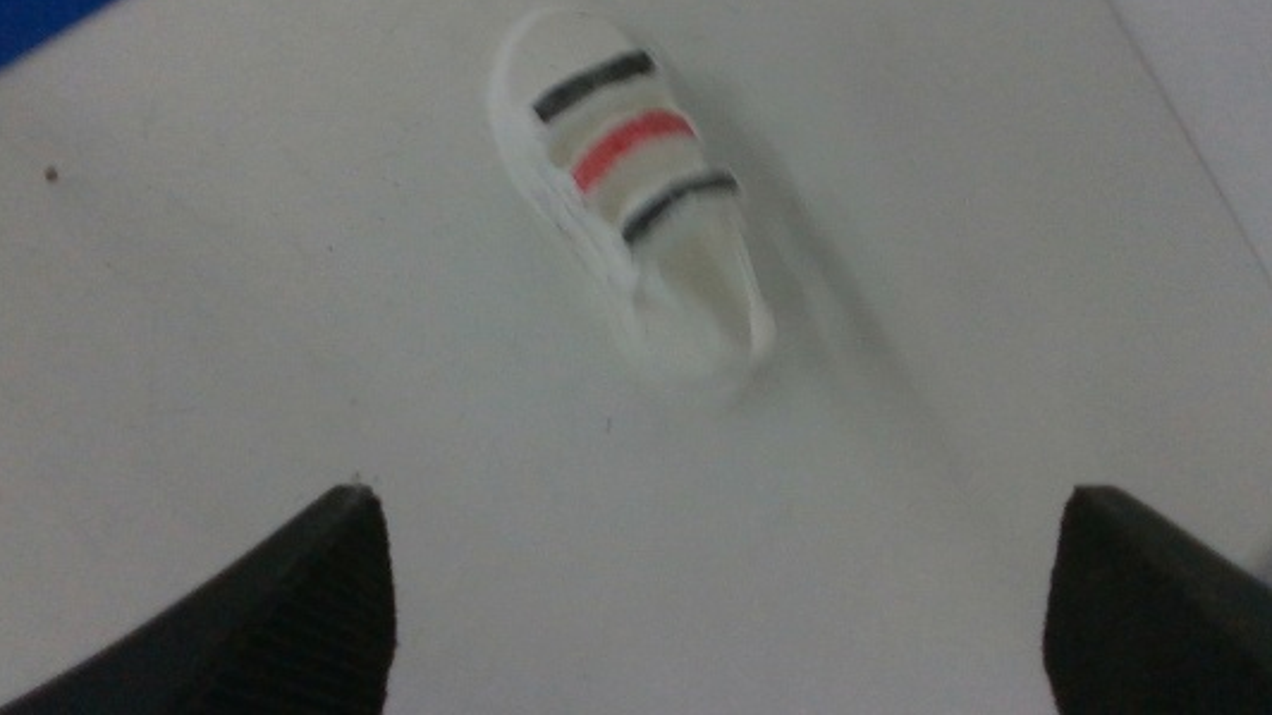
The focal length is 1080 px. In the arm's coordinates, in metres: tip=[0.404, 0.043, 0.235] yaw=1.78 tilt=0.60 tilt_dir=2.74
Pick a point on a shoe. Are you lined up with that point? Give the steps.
Shoe: pixel (627, 190)
Where the gripper would land if lowered straight down: (420, 489)
Offset right in the picture ≈ 0.050 m
Offset up in the picture ≈ 0.086 m
Picture right, in the arm's axes = (cos(yaw), sin(yaw)) = (cos(1.78), sin(1.78)) = (-0.208, 0.978)
Picture up, in the arm's axes = (-sin(yaw), cos(yaw)) = (-0.978, -0.208)
Move = offset right × picture right + offset up × picture up = 0.050 × (-0.208, 0.978) + 0.086 × (-0.978, -0.208) = (-0.095, 0.031) m
Goal = tip + move = (0.404, 0.043) + (-0.095, 0.031) = (0.309, 0.074) m
Distance to move = √((-0.095)² + 0.031²) = 0.100 m
Lined up (within 0.02 m)? 0.100 ≥ 0.02, so no
